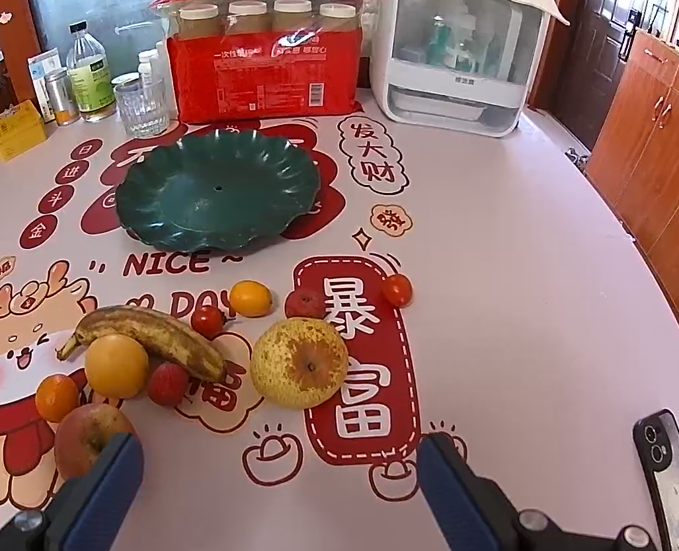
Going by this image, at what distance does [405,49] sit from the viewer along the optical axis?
54.6 cm

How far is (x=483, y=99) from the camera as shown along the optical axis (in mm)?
584

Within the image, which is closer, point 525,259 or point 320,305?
point 320,305

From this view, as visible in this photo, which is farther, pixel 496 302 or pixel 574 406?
pixel 496 302

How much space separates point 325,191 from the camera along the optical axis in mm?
489

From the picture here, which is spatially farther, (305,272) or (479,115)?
(479,115)

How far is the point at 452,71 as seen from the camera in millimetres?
554

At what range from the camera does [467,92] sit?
1.885 feet

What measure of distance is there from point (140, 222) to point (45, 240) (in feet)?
0.462

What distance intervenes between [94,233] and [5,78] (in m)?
1.839

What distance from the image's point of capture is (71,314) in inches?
13.08

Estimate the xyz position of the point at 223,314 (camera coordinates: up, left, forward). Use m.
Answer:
(-0.033, 0.098, 0.333)

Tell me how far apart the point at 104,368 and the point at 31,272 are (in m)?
0.217

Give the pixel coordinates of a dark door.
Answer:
(602, 17)

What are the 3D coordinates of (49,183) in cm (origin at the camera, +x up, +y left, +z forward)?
(15.2, 42.0, 47.7)

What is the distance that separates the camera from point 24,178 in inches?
19.24

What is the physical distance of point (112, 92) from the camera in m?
0.606

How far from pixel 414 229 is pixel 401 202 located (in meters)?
0.051
